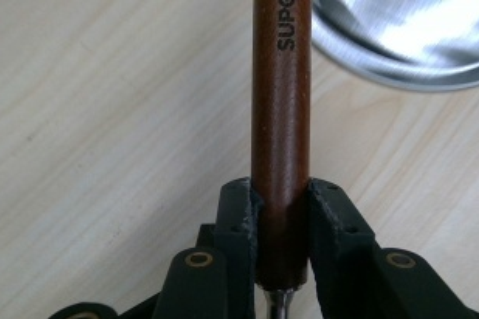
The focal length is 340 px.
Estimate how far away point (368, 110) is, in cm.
14.9
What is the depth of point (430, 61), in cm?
15.2
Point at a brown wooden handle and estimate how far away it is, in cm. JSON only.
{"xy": [282, 16], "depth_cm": 9.1}
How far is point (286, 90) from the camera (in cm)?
9.2
